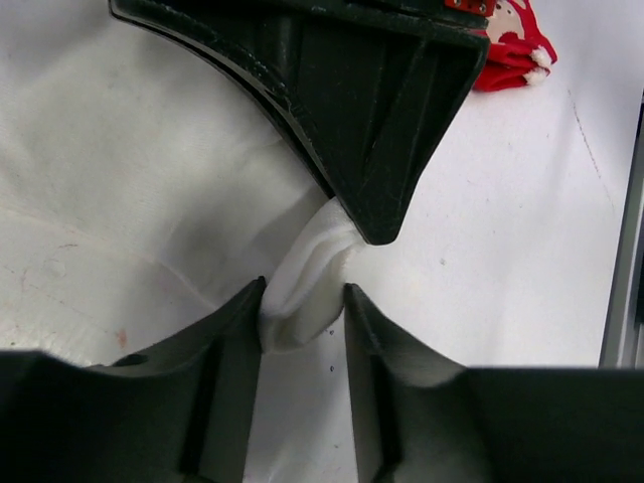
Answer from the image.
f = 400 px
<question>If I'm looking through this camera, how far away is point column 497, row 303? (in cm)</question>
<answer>That's 21.6cm.</answer>
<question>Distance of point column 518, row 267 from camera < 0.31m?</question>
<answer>Yes.</answer>
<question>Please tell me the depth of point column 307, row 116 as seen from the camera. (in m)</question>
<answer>Its depth is about 0.108m.</answer>
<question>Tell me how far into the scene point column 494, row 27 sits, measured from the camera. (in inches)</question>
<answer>Roughly 9.4in from the viewpoint.</answer>
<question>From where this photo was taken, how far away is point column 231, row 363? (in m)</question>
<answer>It's roughly 0.092m from the lens.</answer>
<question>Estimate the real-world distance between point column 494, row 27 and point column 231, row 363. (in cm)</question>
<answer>My estimate is 25.3cm.</answer>
